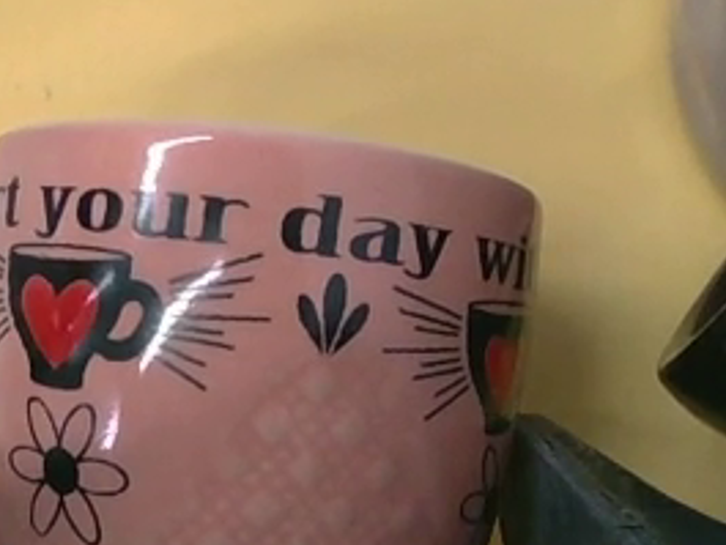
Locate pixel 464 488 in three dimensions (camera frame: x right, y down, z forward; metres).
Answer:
(0.011, 0.024, 0.119)

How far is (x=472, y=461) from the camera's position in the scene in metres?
0.119

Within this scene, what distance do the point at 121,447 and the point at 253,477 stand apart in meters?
0.013

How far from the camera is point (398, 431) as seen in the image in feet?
0.366

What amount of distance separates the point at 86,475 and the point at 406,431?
0.109 ft

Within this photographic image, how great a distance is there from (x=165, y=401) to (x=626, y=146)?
9.7cm

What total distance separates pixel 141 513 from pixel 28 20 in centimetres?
10.9

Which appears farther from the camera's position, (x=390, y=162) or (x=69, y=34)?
(x=69, y=34)

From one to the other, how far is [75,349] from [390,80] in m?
0.088

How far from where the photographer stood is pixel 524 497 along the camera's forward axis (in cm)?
13.5

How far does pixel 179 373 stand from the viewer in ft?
0.344

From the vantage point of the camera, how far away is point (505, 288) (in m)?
0.121

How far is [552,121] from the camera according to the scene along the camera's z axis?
6.88 inches

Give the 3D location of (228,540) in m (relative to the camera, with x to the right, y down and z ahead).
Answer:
(-0.014, 0.027, 0.106)

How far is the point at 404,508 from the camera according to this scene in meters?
0.113

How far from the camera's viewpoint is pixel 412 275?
111 millimetres

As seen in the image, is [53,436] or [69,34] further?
[69,34]

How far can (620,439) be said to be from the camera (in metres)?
0.165

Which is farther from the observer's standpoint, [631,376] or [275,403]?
[631,376]

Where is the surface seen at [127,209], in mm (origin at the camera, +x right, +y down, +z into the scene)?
(-23, -6, 105)

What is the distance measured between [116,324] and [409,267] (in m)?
0.030
